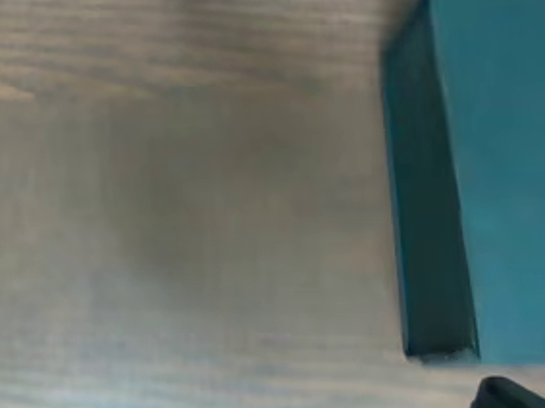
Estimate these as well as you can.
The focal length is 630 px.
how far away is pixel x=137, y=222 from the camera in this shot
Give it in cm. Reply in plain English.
Pixel x=137, y=222 is at a depth of 35.2 cm.
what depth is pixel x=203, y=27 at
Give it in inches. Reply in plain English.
The z-distance from the camera to pixel x=203, y=27 is 15.3 in.
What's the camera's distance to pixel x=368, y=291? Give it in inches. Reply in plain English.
In camera coordinates, pixel x=368, y=291 has a depth of 14.2 in.
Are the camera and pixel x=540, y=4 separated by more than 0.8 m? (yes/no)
No.
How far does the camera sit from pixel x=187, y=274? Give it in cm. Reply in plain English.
The z-distance from the camera to pixel x=187, y=274 is 34.9 cm.
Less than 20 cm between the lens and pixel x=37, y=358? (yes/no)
No.
